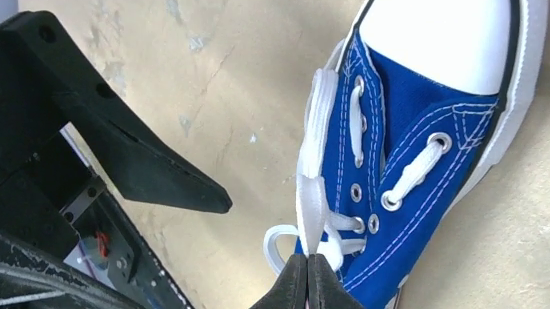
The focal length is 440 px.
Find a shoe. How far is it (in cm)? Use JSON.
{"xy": [426, 81], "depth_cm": 17.2}
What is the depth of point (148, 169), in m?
0.218
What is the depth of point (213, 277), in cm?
41.5
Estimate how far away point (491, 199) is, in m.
0.213
